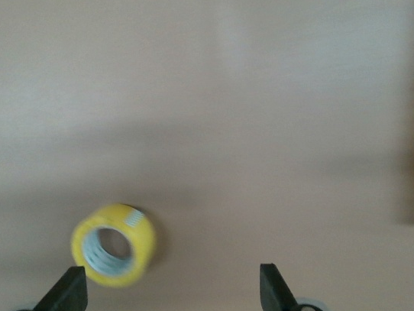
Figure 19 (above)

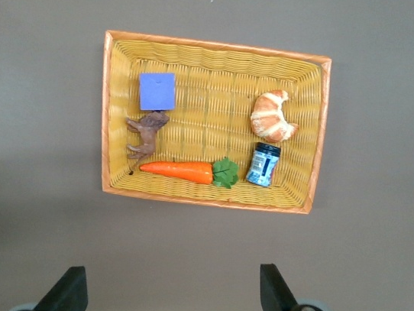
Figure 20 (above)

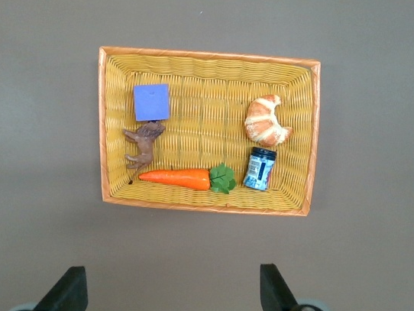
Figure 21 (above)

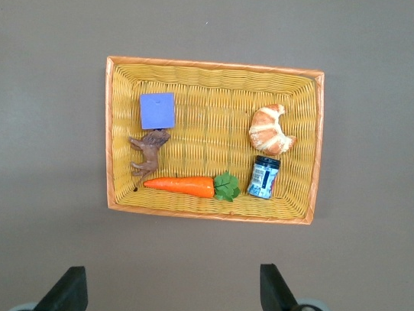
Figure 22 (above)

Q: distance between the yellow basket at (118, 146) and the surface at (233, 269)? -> 34.2 cm
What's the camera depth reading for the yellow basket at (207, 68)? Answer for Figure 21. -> 54.0 cm
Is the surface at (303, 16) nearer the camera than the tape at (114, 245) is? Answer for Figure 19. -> Yes
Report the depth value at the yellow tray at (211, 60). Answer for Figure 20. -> 53.0 cm
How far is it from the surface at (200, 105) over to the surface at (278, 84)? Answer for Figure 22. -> 15.2 cm
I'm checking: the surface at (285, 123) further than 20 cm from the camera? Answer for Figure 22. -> Yes
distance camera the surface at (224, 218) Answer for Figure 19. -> 41.7 cm
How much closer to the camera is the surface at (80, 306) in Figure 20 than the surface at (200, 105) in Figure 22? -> 45.0 cm
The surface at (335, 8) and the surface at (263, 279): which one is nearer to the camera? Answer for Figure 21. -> The surface at (263, 279)
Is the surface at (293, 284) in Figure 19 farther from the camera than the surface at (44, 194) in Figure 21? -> No
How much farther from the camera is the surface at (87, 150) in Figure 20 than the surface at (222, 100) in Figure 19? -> 17.5 cm
